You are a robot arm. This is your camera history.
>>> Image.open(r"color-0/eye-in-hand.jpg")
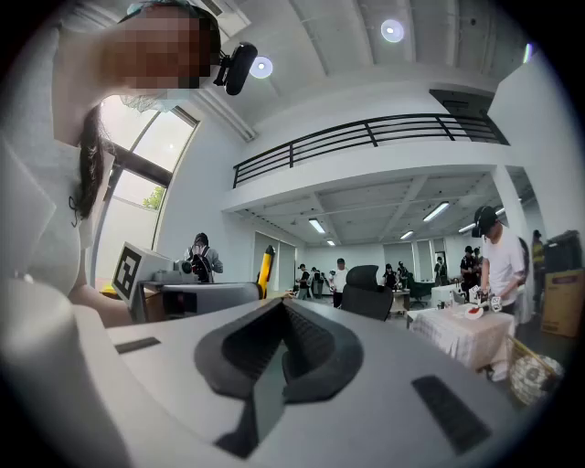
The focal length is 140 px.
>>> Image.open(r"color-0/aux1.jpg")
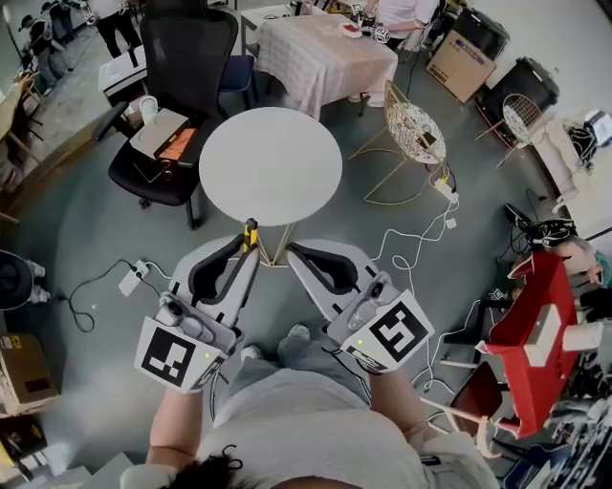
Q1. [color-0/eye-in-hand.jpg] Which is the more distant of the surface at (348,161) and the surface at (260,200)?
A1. the surface at (260,200)

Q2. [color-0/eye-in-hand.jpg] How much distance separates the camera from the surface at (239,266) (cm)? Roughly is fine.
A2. about 320 cm

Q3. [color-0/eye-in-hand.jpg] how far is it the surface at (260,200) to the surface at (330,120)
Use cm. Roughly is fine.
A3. about 229 cm

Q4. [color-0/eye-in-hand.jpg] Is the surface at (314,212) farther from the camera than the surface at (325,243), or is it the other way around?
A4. the surface at (325,243)

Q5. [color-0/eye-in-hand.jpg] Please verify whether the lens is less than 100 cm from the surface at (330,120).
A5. nope

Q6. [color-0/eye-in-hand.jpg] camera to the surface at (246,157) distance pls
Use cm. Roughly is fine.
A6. about 332 cm

